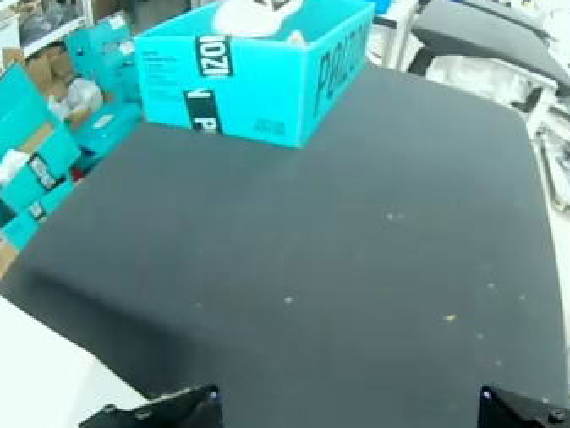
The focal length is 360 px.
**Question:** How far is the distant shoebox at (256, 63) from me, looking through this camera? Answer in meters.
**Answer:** 0.440

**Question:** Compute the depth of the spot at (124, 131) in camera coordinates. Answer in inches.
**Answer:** 64.8

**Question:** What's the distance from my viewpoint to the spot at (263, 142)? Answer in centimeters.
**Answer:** 52.5

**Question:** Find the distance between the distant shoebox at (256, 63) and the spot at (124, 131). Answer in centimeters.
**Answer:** 145.0

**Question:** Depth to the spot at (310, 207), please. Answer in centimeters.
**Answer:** 43.2

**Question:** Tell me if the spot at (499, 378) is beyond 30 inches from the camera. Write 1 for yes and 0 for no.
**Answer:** 0

